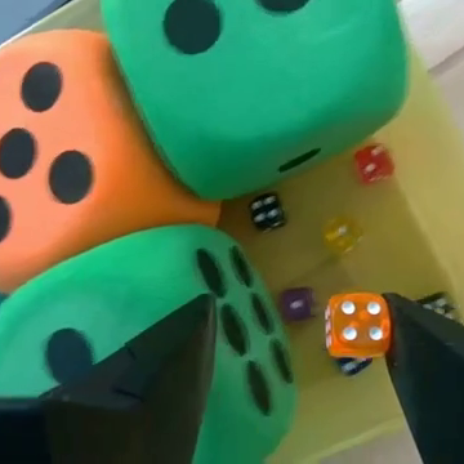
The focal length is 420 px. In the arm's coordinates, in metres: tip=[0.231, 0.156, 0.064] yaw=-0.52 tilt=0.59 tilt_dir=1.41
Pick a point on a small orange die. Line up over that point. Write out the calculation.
Small orange die: pixel (357, 316)
Spot straight below the gripper: (328, 312)
Gap right in the image ≈ 0.015 m
Gap up in the image ≈ -0.002 m
Image right, in the arm's axes = (cos(yaw), sin(yaw)) = (cos(-0.52), sin(-0.52)) = (0.868, -0.497)
Image up, in the arm's axes = (-sin(yaw), cos(yaw)) = (0.497, 0.868)
Move = gap right × image right + gap up × image up = 0.015 × (0.868, -0.497) + (-0.002) × (0.497, 0.868) = (0.012, -0.009) m
Target = tip + move = (0.231, 0.156) + (0.012, -0.009) = (0.243, 0.147) m
Distance to move = √(0.012² + (-0.009)²) = 0.015 m
Lined up before the move (within 0.02 m)? 0.015 < 0.02, so yes
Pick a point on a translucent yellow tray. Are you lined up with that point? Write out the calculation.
Translucent yellow tray: pixel (437, 245)
Spot straight below the gripper: (328, 312)
Gap right in the image ≈ 0.047 m
Gap up in the image ≈ 0.028 m
Image right, in the arm's axes = (cos(yaw), sin(yaw)) = (cos(-0.52), sin(-0.52)) = (0.868, -0.497)
Image up, in the arm's axes = (-sin(yaw), cos(yaw)) = (0.497, 0.868)
Move = gap right × image right + gap up × image up = 0.047 × (0.868, -0.497) + 0.028 × (0.497, 0.868) = (0.055, 0.001) m
Target = tip + move = (0.231, 0.156) + (0.055, 0.001) = (0.286, 0.157) m
Distance to move = √(0.055² + 0.001²) = 0.055 m
Lined up (within 0.02 m)? 0.055 ≥ 0.02, so no
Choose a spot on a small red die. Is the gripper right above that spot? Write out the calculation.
Small red die: pixel (375, 163)
Spot straight below the gripper: (328, 312)
Gap right in the image ≈ 0.024 m
Gap up in the image ≈ 0.067 m
Image right, in the arm's axes = (cos(yaw), sin(yaw)) = (cos(-0.52), sin(-0.52)) = (0.868, -0.497)
Image up, in the arm's axes = (-sin(yaw), cos(yaw)) = (0.497, 0.868)
Move = gap right × image right + gap up × image up = 0.024 × (0.868, -0.497) + 0.067 × (0.497, 0.868) = (0.054, 0.046) m
Target = tip + move = (0.231, 0.156) + (0.054, 0.046) = (0.285, 0.202) m
Distance to move = √(0.054² + 0.046²) = 0.071 m
Lined up (within 0.02 m)? 0.071 ≥ 0.02, so no
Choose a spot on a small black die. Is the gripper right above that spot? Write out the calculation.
Small black die: pixel (266, 206)
Spot straight below the gripper: (328, 312)
Gap right in the image ≈ -0.027 m
Gap up in the image ≈ 0.049 m
Image right, in the arm's axes = (cos(yaw), sin(yaw)) = (cos(-0.52), sin(-0.52)) = (0.868, -0.497)
Image up, in the arm's axes = (-sin(yaw), cos(yaw)) = (0.497, 0.868)
Move = gap right × image right + gap up × image up = -0.027 × (0.868, -0.497) + 0.049 × (0.497, 0.868) = (0.001, 0.056) m
Target = tip + move = (0.231, 0.156) + (0.001, 0.056) = (0.232, 0.212) m
Distance to move = √(0.001² + 0.056²) = 0.056 m
Lined up (within 0.02 m)? 0.056 ≥ 0.02, so no
